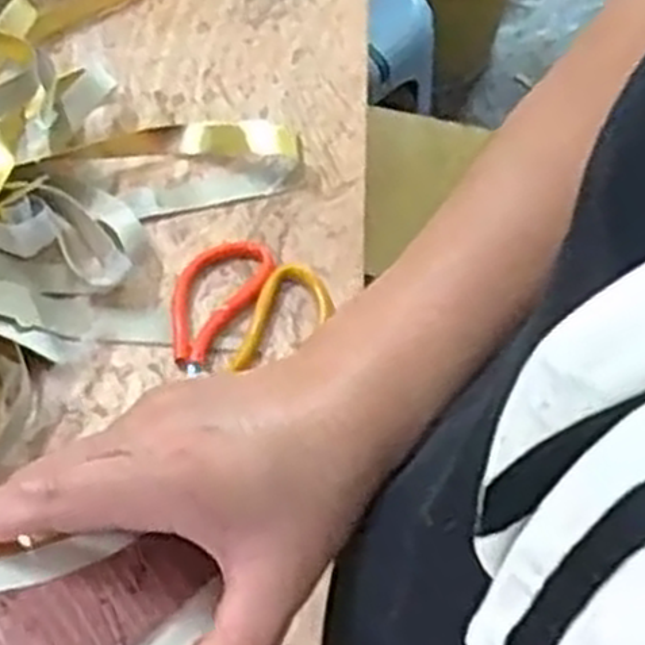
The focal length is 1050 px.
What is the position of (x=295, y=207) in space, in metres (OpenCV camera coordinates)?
(-0.021, -0.085, 0.770)

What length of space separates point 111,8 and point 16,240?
0.878ft

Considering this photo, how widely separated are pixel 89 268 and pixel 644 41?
1.485 feet

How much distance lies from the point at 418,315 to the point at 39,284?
0.424 metres

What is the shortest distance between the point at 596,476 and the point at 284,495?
0.155 metres

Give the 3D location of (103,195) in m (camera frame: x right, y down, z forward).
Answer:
(-0.161, -0.093, 0.755)

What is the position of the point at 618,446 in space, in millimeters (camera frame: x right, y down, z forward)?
(50, 21, 194)

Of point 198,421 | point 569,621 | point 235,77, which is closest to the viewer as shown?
point 569,621

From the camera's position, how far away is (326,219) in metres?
0.766

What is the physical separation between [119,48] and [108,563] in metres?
0.587

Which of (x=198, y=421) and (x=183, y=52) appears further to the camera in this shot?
(x=183, y=52)

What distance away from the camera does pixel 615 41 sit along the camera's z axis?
1.334ft

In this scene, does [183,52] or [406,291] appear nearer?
[406,291]

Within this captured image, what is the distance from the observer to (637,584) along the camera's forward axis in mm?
185

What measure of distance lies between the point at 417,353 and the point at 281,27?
54.4 centimetres

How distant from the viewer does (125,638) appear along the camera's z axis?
329mm

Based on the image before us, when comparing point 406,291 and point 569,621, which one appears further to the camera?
point 406,291

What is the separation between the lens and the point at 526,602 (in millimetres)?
225

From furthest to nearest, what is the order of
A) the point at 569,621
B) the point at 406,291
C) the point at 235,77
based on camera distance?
the point at 235,77
the point at 406,291
the point at 569,621

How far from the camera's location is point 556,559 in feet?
0.696

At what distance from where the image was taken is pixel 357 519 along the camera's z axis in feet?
1.155

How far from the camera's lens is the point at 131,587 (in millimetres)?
344

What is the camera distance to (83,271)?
0.735 m
